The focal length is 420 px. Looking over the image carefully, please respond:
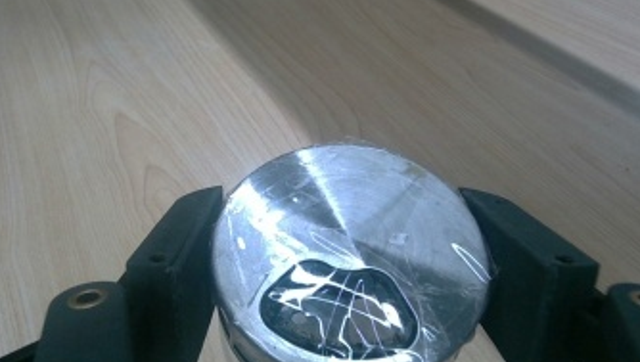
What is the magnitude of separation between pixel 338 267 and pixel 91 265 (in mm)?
199

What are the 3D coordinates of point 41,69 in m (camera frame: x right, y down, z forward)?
(-0.244, -0.098, 0.355)

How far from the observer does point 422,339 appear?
72 mm

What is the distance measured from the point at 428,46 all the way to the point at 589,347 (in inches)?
14.44

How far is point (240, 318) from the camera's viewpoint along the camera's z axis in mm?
73

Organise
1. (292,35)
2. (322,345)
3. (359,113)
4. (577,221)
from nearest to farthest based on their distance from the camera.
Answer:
(322,345) → (577,221) → (359,113) → (292,35)

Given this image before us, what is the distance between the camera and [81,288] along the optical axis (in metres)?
0.065

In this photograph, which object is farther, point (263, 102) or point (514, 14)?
point (514, 14)

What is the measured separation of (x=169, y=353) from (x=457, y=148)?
0.872 ft

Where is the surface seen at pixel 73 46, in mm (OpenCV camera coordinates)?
(-232, -126, 382)

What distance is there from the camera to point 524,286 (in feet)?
0.255

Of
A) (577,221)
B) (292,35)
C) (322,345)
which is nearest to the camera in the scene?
(322,345)

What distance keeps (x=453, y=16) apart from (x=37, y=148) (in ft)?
1.317

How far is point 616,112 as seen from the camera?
1.103 feet

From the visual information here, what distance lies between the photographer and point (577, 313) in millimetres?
73

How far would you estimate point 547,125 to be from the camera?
323 millimetres

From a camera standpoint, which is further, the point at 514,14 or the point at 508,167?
the point at 514,14

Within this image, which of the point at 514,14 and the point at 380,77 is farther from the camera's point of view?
the point at 514,14

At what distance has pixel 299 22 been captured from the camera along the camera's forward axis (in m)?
0.427

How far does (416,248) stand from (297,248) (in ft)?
0.076

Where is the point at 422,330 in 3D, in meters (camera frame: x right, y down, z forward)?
(0.018, 0.026, 0.073)

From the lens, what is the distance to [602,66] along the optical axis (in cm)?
38.2
